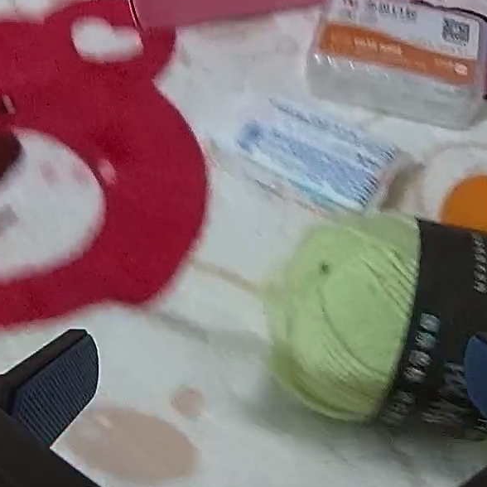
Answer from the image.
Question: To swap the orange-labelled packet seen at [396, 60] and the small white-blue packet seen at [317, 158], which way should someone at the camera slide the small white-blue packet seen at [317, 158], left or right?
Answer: right

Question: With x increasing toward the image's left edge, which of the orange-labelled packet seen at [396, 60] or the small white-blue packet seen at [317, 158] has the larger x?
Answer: the small white-blue packet

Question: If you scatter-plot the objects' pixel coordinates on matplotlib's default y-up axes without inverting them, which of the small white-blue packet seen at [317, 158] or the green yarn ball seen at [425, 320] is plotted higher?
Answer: the green yarn ball

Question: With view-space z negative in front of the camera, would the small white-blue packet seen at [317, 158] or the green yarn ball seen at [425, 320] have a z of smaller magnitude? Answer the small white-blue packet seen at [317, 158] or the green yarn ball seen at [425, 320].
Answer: the green yarn ball

